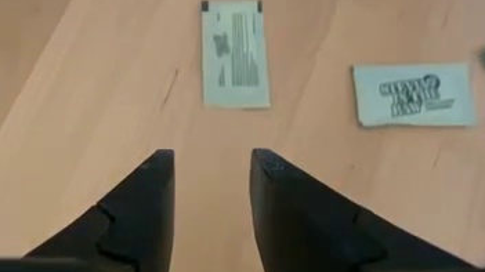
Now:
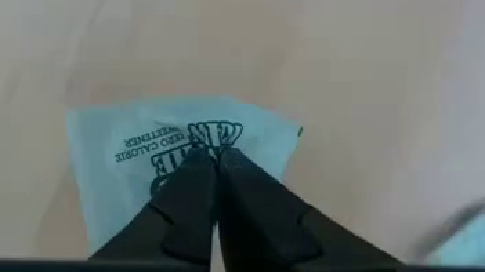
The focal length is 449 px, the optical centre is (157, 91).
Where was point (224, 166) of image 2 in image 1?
on the gripper
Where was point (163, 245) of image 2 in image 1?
on the gripper
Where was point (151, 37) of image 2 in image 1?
hidden
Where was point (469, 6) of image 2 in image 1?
[388, 184]
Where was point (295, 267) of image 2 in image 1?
on the gripper
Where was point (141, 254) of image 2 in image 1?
on the gripper
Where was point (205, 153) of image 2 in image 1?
on the gripper
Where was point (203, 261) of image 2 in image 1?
on the gripper
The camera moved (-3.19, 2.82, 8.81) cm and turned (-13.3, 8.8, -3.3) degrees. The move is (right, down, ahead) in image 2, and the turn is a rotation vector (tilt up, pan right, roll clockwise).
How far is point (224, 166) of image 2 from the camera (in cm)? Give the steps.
Same point in image 1: it moves with the camera, so can't triangulate
Depth by eye ≈ 9.3 cm
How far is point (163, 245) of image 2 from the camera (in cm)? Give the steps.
Same point in image 1: it moves with the camera, so can't triangulate
Depth by eye ≈ 6.2 cm
